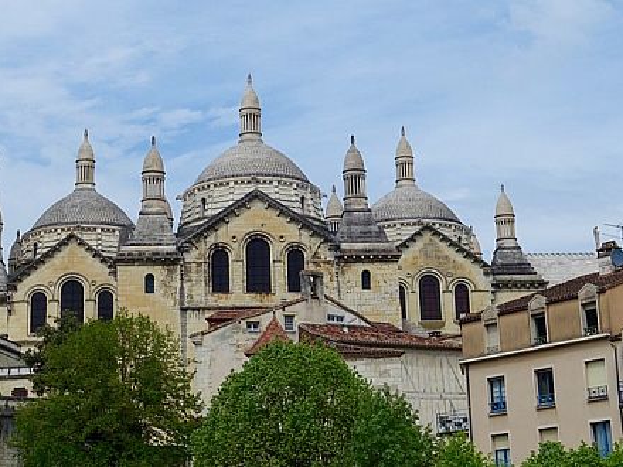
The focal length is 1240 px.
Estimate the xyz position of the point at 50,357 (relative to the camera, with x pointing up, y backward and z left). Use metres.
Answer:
(-4.39, -43.85, 9.27)

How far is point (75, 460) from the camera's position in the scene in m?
40.2

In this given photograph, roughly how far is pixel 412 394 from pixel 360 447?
357 inches

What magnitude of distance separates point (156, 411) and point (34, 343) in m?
26.7

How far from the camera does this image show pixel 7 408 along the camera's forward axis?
45.5m

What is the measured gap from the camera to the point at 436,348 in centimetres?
4073

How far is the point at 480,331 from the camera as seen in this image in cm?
3414

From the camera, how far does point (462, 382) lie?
40359 mm

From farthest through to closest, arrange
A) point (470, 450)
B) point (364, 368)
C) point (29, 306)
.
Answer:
point (29, 306)
point (364, 368)
point (470, 450)

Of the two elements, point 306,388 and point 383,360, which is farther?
point 383,360

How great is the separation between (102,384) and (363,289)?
22645 mm

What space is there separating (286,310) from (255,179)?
24.6 meters

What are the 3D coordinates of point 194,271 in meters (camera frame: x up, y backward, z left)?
(-1.86, -61.29, 5.79)

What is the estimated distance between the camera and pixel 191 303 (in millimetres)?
60792

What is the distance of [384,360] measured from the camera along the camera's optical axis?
39.4m

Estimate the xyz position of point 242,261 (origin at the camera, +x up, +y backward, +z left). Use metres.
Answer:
(-1.38, -61.72, 3.42)

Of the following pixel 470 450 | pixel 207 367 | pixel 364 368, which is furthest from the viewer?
pixel 207 367

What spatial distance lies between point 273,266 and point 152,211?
22.9 feet

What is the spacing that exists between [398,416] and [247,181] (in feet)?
139

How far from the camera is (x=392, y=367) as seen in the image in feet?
129

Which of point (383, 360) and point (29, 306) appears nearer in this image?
point (383, 360)

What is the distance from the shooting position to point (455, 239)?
2899 inches

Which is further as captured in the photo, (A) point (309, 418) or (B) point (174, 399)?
(B) point (174, 399)
